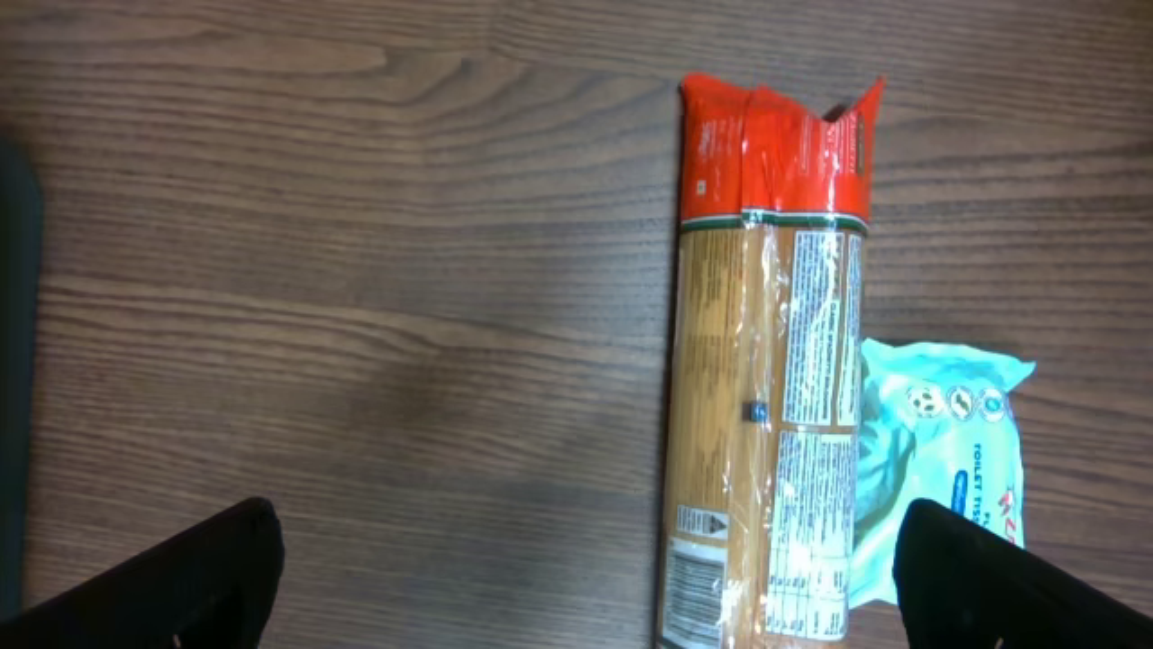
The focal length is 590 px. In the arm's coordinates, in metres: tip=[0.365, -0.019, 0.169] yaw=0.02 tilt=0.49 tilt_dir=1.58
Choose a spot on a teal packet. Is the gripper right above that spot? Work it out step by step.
Teal packet: pixel (939, 426)
Going straight down, the gripper lands at: (574, 410)
Error right in the image ≈ 0.153 m
Error up in the image ≈ -0.002 m
Image right, in the arm's axes = (cos(yaw), sin(yaw)) = (cos(0.02), sin(0.02)) = (1.000, 0.020)
Image up, in the arm's axes = (-sin(yaw), cos(yaw)) = (-0.020, 1.000)
Move = error right × image right + error up × image up = 0.153 × (1.000, 0.020) + (-0.002) × (-0.020, 1.000) = (0.153, 0.001) m
Goal = tip + move = (0.365, -0.019) + (0.153, 0.001) = (0.518, -0.018) m
Length of the move = √(0.153² + 0.001²) = 0.153 m
Lined up (within 0.02 m)? 0.153 ≥ 0.02, so no
